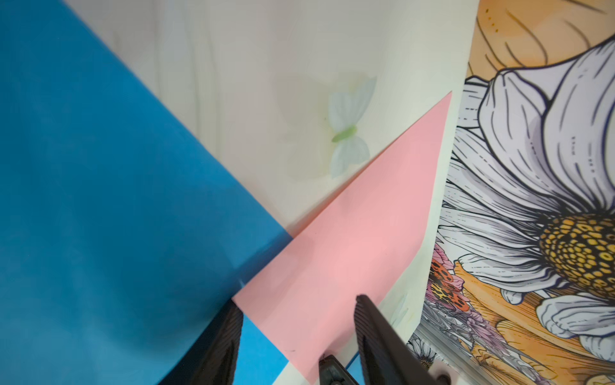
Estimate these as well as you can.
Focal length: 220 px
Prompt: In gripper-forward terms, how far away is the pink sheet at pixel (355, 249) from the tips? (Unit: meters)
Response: 0.053 meters

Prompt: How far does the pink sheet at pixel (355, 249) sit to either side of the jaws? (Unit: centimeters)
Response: 3.8 centimeters right

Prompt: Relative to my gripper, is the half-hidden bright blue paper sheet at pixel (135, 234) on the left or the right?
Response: Left

